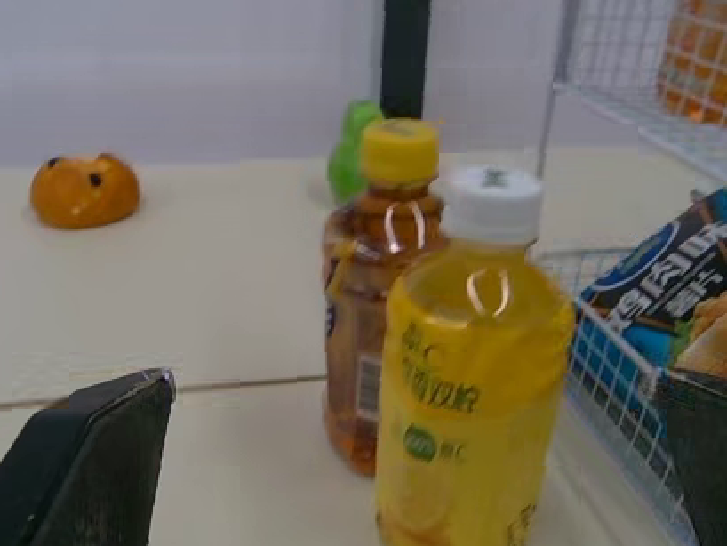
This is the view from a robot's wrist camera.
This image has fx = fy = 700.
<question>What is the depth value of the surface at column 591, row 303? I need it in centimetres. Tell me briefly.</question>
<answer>36.3 cm from the camera.</answer>
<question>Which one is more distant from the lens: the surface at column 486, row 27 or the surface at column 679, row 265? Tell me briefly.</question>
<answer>The surface at column 486, row 27, by depth.</answer>
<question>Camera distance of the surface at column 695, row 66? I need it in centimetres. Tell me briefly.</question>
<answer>It's about 30.7 cm away.</answer>
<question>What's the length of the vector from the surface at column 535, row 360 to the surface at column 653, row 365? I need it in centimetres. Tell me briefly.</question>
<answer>11.6 cm</answer>
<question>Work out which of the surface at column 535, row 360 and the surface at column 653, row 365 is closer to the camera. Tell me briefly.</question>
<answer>The surface at column 535, row 360, it seems.</answer>
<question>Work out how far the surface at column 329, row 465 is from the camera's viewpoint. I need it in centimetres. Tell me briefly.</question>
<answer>Maybe 32.5 cm.</answer>
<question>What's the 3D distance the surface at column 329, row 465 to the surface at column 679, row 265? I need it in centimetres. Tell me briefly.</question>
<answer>They're about 18.7 cm apart.</answer>
